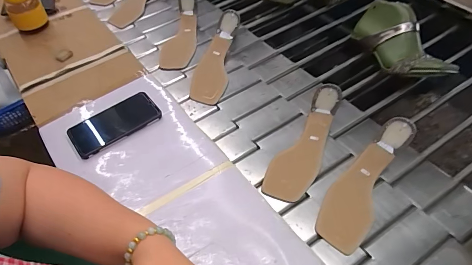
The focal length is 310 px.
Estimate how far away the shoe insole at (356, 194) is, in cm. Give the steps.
Endpoints: (394, 117), (333, 248)
True span ≈ 23.6 cm
Span in pixels = √((394 - 333)² + (248 - 117)²) = 145 px
Distance = focal length · true span / span in pixels = 310 · 23.6 / 145 = 50.5 cm
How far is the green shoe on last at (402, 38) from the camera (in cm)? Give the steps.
Endpoints: (374, 1), (446, 75)
True span ≈ 22.4 cm
Span in pixels = √((446 - 374)² + (75 - 1)²) = 103 px
Distance = focal length · true span / span in pixels = 310 · 22.4 / 103 = 67.4 cm
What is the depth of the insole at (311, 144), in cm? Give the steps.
Endpoints: (339, 88), (269, 197)
True span ≈ 22.5 cm
Span in pixels = √((339 - 269)² + (197 - 88)²) = 130 px
Distance = focal length · true span / span in pixels = 310 · 22.5 / 130 = 53.7 cm
